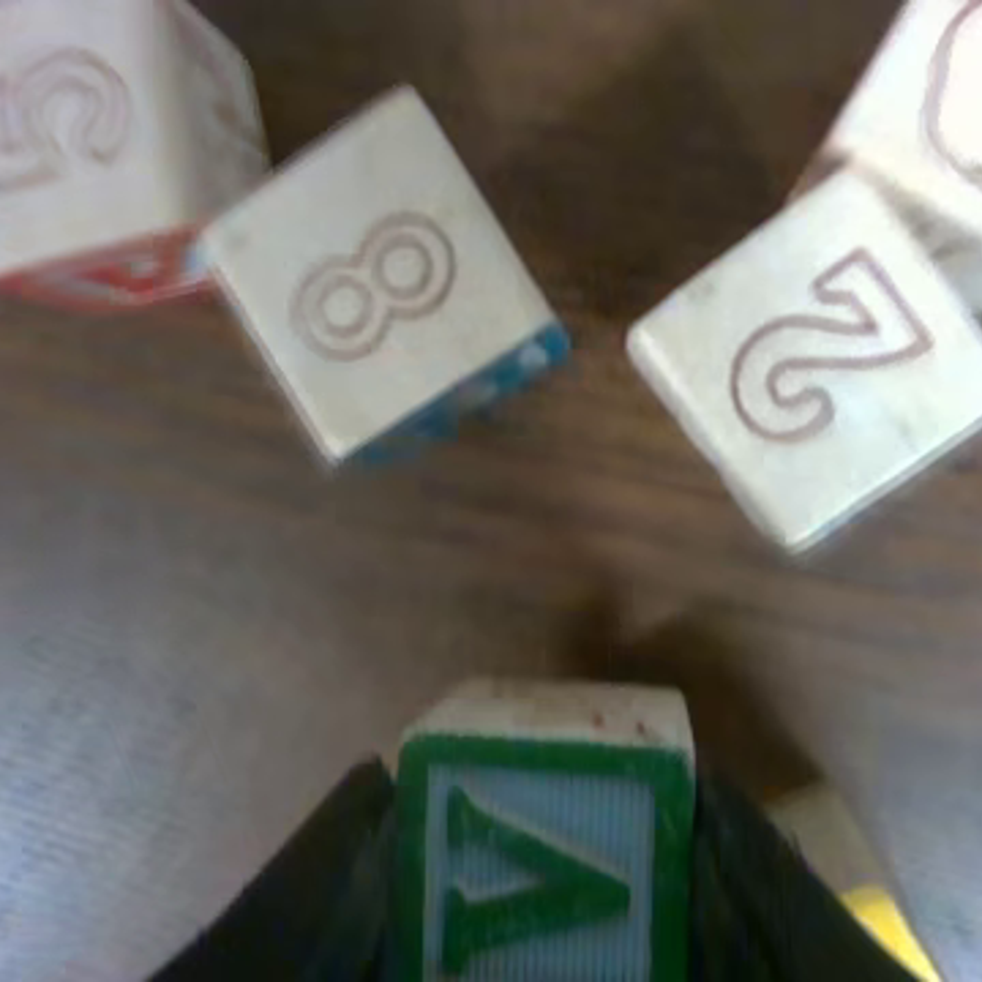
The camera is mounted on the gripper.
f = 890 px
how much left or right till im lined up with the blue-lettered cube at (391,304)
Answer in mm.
Just about 16 millimetres left.

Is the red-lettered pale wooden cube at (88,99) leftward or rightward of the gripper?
Should be left.

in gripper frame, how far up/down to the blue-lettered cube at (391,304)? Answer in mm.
Shift 50 millimetres up.

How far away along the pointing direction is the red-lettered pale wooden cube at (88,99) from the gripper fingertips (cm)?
Approximately 3.3 centimetres.

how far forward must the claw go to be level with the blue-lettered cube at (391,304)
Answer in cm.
2.2 centimetres in the pointing direction.

